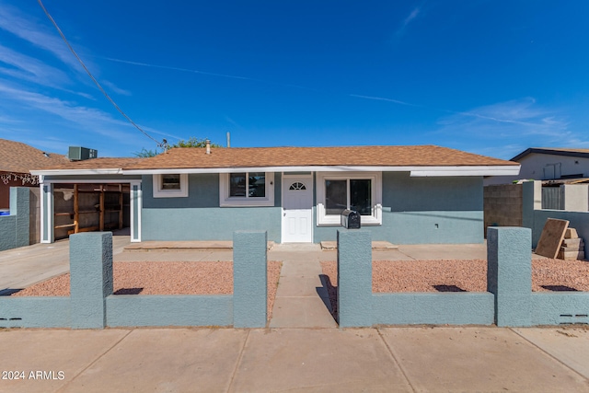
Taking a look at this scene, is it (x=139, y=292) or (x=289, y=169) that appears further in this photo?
(x=289, y=169)

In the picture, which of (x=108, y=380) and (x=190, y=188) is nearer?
(x=108, y=380)

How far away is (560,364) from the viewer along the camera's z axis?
276cm

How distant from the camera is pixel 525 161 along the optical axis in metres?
19.0

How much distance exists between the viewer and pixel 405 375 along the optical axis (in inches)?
104

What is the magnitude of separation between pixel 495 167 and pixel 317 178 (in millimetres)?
5583

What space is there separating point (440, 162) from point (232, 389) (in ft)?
28.9

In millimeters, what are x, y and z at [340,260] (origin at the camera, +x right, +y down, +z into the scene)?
(600, 831, 3490)

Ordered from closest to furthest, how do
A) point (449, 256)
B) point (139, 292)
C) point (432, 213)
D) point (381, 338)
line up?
1. point (381, 338)
2. point (139, 292)
3. point (449, 256)
4. point (432, 213)

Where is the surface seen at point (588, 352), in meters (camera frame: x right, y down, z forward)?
(3.21, 1.71, 2.96)

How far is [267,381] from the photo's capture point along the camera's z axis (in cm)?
255

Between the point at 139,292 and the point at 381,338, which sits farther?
the point at 139,292

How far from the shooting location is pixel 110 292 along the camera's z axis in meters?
3.67

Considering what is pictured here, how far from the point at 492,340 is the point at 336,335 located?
1831mm

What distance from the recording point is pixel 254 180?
9.42 m

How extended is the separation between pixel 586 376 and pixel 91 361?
4948 millimetres

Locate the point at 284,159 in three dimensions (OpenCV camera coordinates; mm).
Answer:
(-340, -1294, 9508)

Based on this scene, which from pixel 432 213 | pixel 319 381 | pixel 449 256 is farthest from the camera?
pixel 432 213

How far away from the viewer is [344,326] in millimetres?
3518

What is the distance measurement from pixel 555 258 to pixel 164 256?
417 inches

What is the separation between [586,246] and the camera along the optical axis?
22.7ft

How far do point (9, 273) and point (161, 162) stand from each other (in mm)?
4863

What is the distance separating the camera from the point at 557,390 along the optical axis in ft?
7.87
